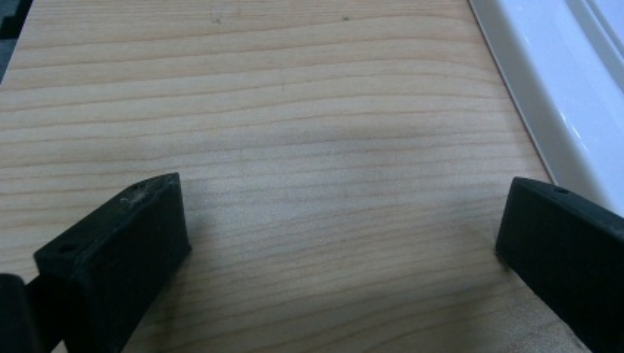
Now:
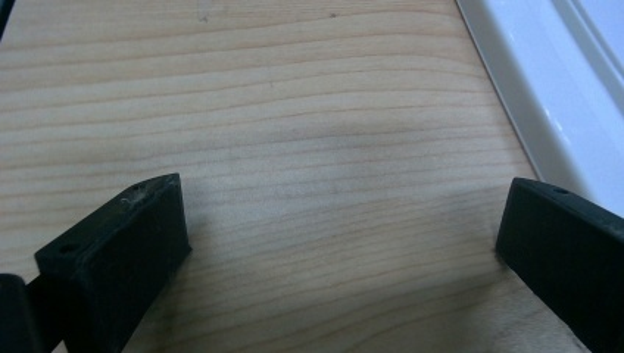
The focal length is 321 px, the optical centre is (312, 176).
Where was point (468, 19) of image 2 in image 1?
[482, 24]
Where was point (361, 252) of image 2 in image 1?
[371, 257]
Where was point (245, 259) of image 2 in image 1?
[253, 262]
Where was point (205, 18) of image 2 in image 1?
[218, 20]
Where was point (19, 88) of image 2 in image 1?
[35, 87]
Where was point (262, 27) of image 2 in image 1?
[275, 29]
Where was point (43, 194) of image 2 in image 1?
[55, 192]
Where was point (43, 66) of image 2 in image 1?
[58, 66]
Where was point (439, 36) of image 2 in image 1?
[452, 40]
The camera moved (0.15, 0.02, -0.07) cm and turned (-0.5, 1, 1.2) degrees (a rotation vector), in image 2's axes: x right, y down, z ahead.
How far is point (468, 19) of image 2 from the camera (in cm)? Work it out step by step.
In image 1: (482, 24)
Lens distortion: small
Corrected for the turn = (482, 24) rotated by (0.5, -1, -1.2) degrees = (472, 18)
Disparity in x = 472 − 468 = 4 px, too small to triangulate
Depth ≈ 13.6 cm
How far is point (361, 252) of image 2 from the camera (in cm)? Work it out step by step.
In image 1: (371, 257)
Lens distortion: small
Corrected for the turn = (371, 257) rotated by (0.5, -1, -1.2) degrees = (367, 253)
Disparity in x = 367 − 361 = 6 px, too small to triangulate
Depth ≈ 9.6 cm
